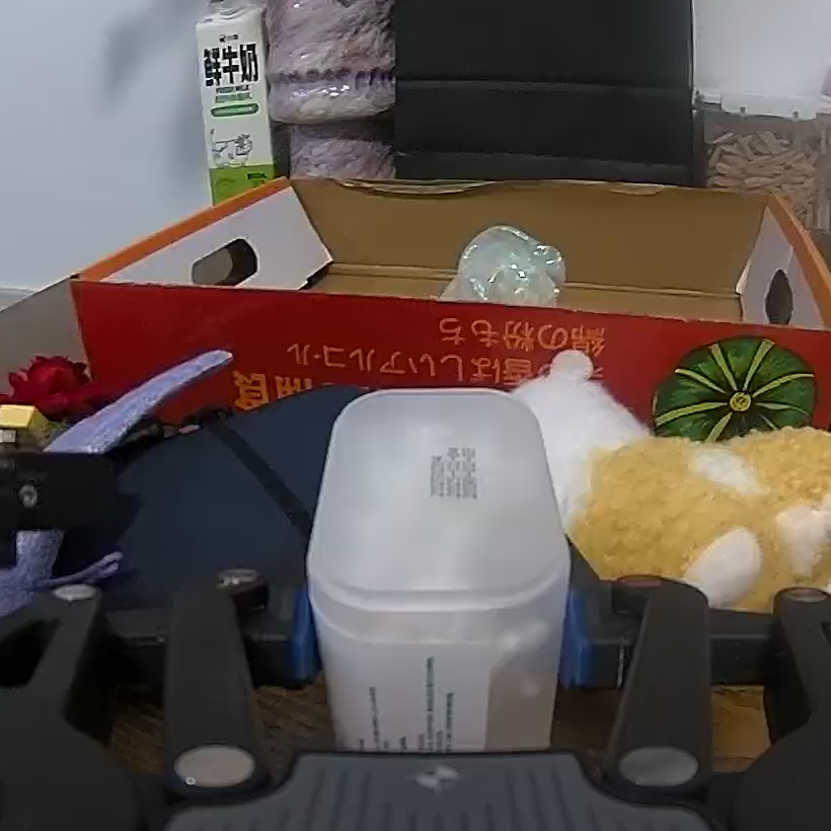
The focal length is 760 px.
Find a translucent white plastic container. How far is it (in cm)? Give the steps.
Location: (440, 528)
Edge pixels: (306, 570), (570, 570)
Apparent size = 570 − 306 = 264 px
Physical size ≈ 3.6 cm
Depth = focal length × physical size ÷ apparent size = 760 × 3.6 ÷ 264 = 10.4 cm
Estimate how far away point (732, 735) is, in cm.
16.2
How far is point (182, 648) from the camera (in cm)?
7.8
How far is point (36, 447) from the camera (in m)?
0.287
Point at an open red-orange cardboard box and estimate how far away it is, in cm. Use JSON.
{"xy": [338, 335], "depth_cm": 28.1}
